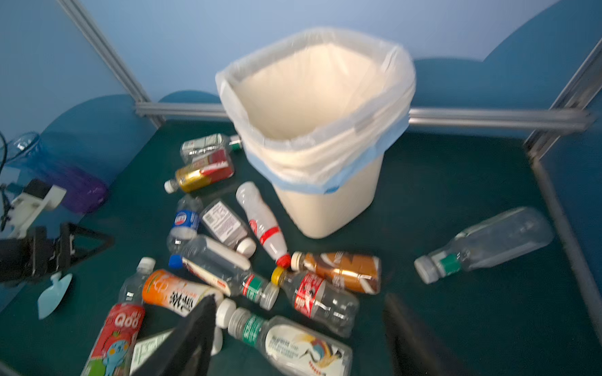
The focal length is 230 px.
- pixel (561, 322) distance to camera: 36.3 cm
- pixel (391, 308) distance to camera: 9.2 cm
- pixel (61, 30) distance to camera: 59.4 cm
- pixel (412, 371) distance to camera: 7.8 cm
- pixel (477, 48) distance to camera: 45.2 cm
- pixel (547, 215) distance to camera: 44.8 cm
- camera-to-pixel (139, 121) distance: 80.8 cm
